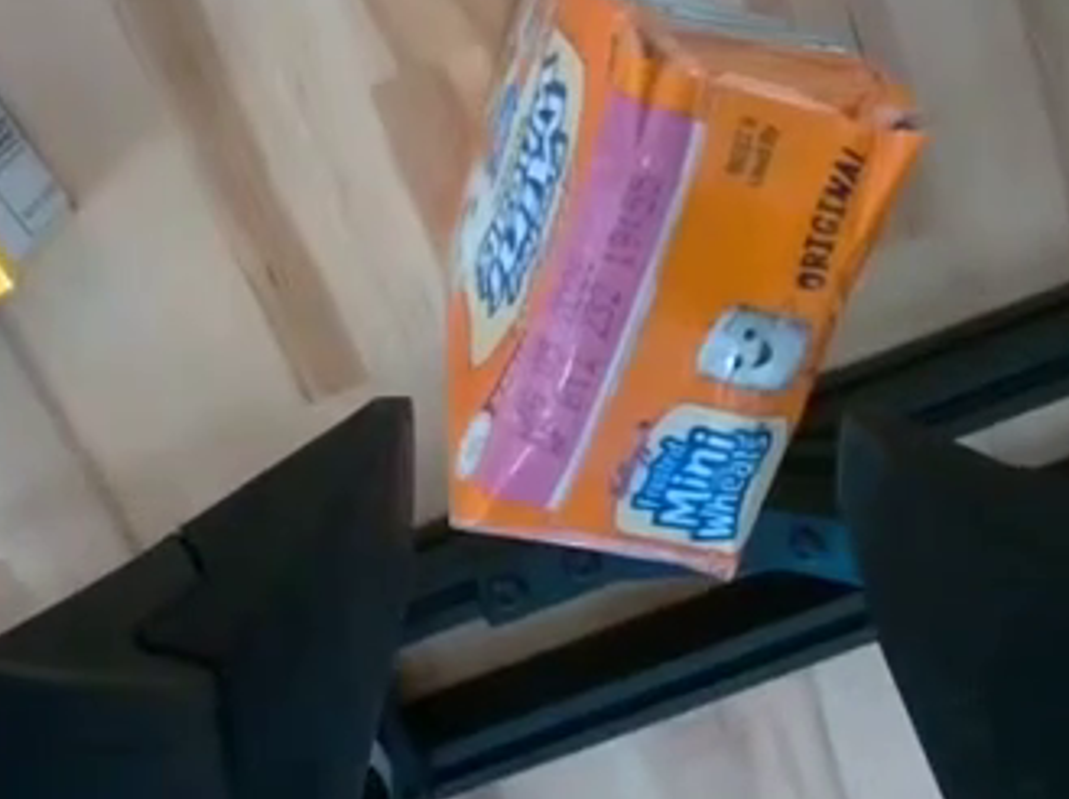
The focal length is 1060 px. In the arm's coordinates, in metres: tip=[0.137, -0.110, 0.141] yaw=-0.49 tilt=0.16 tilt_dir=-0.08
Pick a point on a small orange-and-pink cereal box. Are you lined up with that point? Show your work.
Small orange-and-pink cereal box: at (674, 254)
Where the gripper would land: (594, 374)
Error right in the picture ≈ 0.009 m
Error up in the picture ≈ 0.015 m
Picture right, in the arm's axes = (cos(yaw), sin(yaw)) = (cos(-0.49), sin(-0.49)) = (0.882, -0.471)
Picture up, in the arm's axes = (-sin(yaw), cos(yaw)) = (0.471, 0.882)
Move = error right × picture right + error up × picture up = 0.009 × (0.882, -0.471) + 0.015 × (0.471, 0.882) = (0.015, 0.009) m
Target = tip + move = (0.137, -0.110) + (0.015, 0.009) = (0.152, -0.101) m
Distance to move = √(0.015² + 0.009²) = 0.017 m
Lined up (within 0.02 m)? 0.017 < 0.02, so yes
